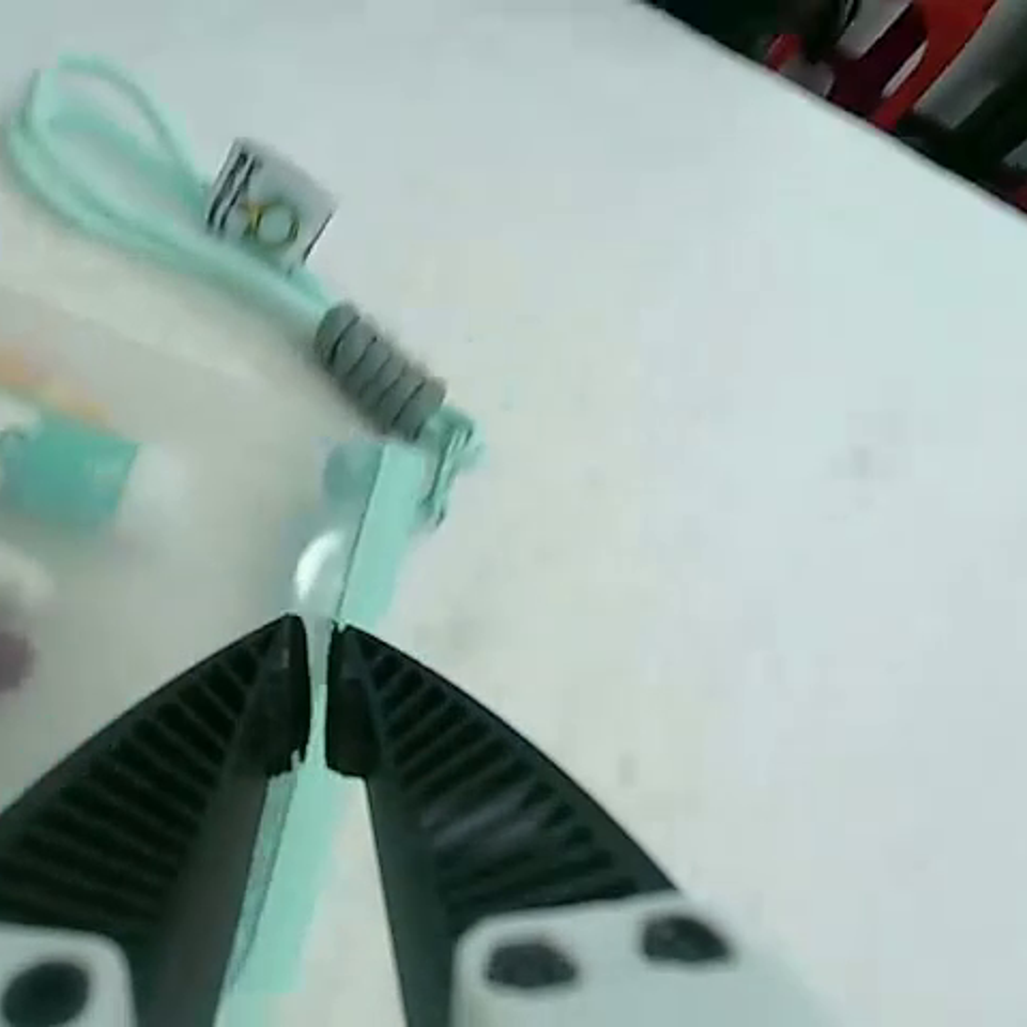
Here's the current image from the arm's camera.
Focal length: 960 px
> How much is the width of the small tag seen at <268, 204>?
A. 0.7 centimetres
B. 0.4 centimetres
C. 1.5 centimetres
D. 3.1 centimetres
D. 3.1 centimetres
